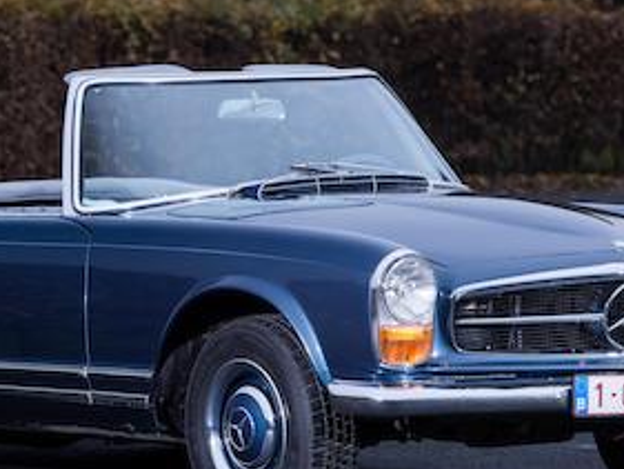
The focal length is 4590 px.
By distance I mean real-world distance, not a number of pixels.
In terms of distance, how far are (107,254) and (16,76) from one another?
24.4 metres

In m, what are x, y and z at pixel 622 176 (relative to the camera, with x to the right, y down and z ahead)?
(3.67, -0.68, 54.21)

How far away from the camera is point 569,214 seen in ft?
50.2

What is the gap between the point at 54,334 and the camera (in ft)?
51.1

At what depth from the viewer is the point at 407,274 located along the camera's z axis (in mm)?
13943

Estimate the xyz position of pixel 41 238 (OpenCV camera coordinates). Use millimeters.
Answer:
(-931, 15, 15761)

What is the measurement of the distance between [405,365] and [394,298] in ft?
0.67

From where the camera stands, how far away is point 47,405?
51.6 feet

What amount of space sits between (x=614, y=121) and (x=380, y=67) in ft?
15.7

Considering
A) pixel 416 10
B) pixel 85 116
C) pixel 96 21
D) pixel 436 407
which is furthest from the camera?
pixel 416 10

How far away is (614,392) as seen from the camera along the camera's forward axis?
46.3ft

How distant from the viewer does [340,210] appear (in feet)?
49.9

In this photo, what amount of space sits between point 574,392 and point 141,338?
5.76 feet

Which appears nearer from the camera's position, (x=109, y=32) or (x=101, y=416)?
(x=101, y=416)

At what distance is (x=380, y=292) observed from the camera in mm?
13868

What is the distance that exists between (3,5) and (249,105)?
23610 millimetres

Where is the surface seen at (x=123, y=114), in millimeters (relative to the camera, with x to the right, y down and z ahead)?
(-676, -429, 16430)

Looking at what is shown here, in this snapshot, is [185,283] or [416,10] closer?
[185,283]

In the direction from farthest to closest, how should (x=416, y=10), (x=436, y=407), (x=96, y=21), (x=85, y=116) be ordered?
(x=416, y=10)
(x=96, y=21)
(x=85, y=116)
(x=436, y=407)

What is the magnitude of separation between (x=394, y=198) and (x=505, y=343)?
1.66 m

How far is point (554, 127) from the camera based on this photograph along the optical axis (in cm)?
5321

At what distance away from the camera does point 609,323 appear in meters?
14.3
